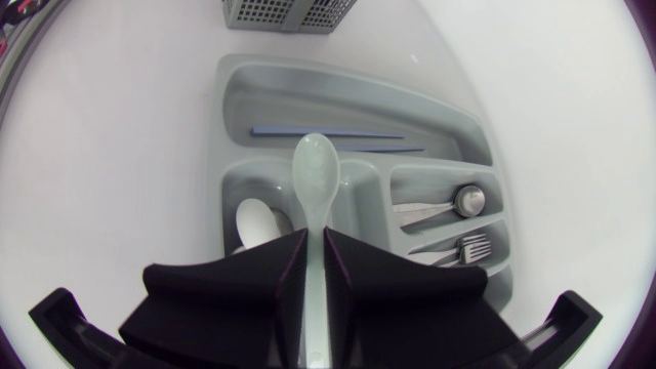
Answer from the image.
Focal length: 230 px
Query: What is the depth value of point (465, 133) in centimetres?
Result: 30.3 centimetres.
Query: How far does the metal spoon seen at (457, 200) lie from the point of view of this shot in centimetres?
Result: 26.5 centimetres.
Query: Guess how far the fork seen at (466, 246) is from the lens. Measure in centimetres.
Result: 24.7 centimetres.
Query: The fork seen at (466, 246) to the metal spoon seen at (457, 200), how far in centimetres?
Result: 6.3 centimetres.
